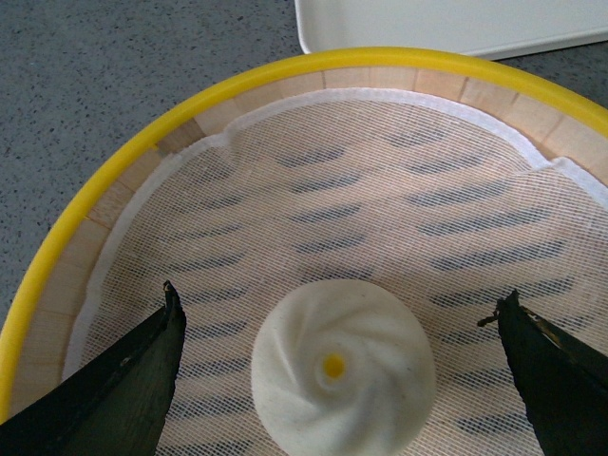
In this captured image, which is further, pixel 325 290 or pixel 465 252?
pixel 465 252

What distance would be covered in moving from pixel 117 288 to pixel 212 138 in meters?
0.070

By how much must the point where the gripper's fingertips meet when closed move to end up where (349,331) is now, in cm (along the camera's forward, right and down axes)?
(0.4, 0.4, 0.6)

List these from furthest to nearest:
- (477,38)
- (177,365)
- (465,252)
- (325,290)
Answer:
(477,38)
(465,252)
(325,290)
(177,365)

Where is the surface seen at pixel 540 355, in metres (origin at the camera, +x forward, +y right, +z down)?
(0.083, 0.052, 0.027)

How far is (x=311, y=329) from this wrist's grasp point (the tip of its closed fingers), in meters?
0.011

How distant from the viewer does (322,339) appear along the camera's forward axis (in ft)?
0.345

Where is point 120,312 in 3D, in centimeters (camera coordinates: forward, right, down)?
(14.6, -7.1, 3.0)

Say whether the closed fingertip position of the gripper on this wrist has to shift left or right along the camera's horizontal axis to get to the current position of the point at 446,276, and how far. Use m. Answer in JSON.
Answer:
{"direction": "right", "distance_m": 0.044}

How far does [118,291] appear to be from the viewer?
0.147 metres

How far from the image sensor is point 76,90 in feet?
0.799

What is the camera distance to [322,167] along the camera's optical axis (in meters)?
0.160

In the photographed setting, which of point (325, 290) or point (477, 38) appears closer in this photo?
point (325, 290)

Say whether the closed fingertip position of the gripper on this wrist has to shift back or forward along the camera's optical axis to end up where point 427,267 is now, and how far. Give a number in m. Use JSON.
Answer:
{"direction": "forward", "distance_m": 0.040}

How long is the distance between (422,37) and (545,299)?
0.160 m

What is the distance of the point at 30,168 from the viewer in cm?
22.6

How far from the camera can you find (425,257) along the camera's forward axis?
143 mm

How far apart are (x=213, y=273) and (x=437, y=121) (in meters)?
0.107

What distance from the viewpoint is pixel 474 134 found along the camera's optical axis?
0.144 m

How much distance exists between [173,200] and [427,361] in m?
0.112

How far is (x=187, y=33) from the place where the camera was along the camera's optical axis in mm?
243

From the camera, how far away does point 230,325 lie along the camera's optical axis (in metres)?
0.144

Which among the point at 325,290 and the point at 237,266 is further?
the point at 237,266

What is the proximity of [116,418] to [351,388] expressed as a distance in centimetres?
5.6

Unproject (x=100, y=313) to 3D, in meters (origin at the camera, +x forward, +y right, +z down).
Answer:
(0.142, -0.077, 0.030)

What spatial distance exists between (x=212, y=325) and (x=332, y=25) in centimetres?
18.7

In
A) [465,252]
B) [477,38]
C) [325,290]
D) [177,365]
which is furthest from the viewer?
[477,38]
